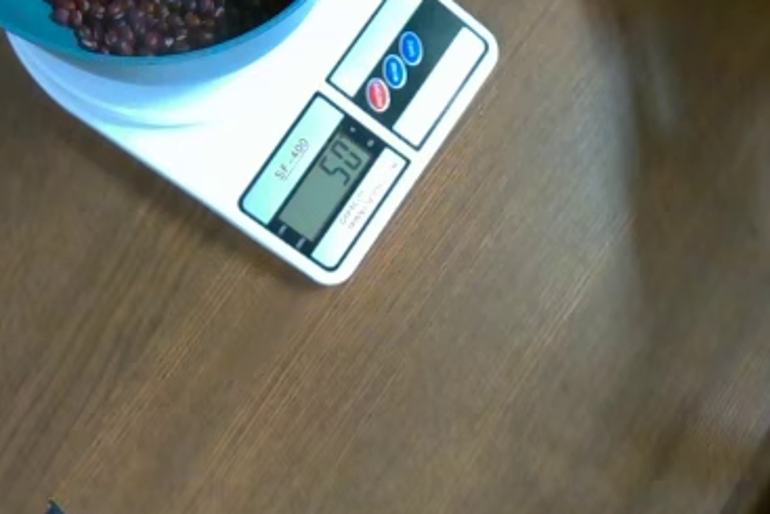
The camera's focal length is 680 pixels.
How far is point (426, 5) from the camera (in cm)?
33.4
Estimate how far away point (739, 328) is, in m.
0.370
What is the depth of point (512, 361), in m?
0.352
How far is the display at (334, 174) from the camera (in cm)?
33.0
